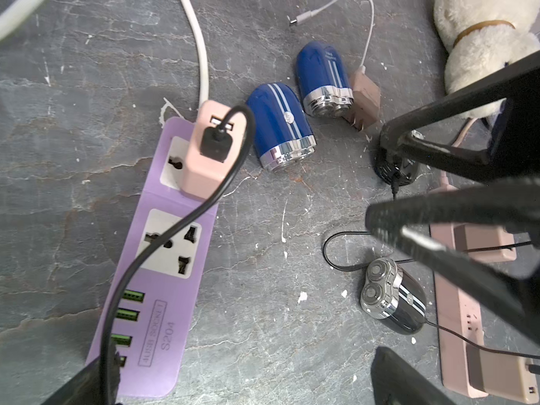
### Am I to the right of the black electric shaver at 391,297, meaning I should slide left? True or false?
false

### Give me the fingertip distance to the pink USB adapter at 203,159.
0.091 m

### Can you tell me the distance from the gripper's fingers to the pink power strip at 458,312?
0.317 m

### Tell me the sideways distance I'd have to cover to line up with the blue electric shaver at 280,127.
right: 0.029 m

### Gripper pointing at the purple power strip at 156,279 with under 0.03 m of offset from its axis? True or false?
false

### Robot, is the brown adapter at 364,100 under 0.1 m from your finger tips? True or false?
false

### Forward distance along the gripper's pointing direction, fingertips to the purple power strip at 156,279?
0.058 m

